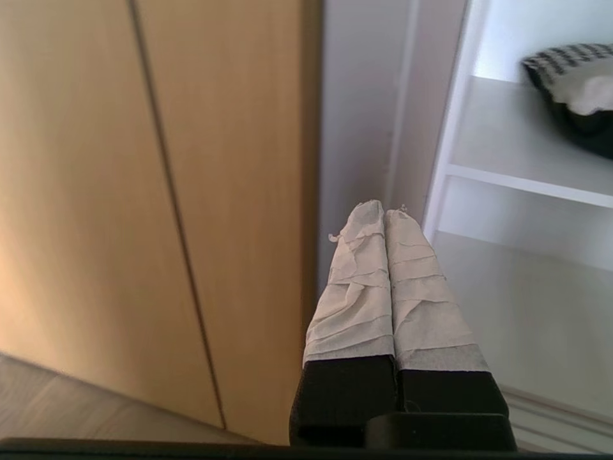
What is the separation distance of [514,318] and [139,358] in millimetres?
767

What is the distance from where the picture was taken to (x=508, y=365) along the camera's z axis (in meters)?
0.812

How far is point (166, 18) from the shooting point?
376mm

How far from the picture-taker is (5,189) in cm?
60.2

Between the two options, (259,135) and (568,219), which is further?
(568,219)

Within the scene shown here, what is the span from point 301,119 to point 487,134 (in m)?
0.416

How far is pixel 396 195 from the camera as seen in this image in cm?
52.2

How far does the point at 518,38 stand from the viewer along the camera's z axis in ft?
2.791

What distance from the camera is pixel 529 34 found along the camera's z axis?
0.839m

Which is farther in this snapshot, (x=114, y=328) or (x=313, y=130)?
(x=114, y=328)

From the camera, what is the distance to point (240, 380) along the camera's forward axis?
68.3 centimetres

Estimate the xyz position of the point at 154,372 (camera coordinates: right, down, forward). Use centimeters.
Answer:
(-27.3, 25.7, 77.5)

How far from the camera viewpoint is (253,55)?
362 mm

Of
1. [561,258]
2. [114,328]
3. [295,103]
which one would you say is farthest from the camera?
[561,258]

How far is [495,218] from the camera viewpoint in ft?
3.454

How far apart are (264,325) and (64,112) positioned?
1.128ft

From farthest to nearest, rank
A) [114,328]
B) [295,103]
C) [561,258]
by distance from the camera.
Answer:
[561,258] > [114,328] > [295,103]

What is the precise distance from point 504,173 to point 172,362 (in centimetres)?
61.2

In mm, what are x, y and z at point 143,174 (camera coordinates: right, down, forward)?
(-184, -62, 490)

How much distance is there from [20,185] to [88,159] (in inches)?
5.83

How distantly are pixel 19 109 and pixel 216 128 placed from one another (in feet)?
0.850

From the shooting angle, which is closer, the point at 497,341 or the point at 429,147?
the point at 429,147

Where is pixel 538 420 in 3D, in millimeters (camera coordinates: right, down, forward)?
(432, 354, 741)
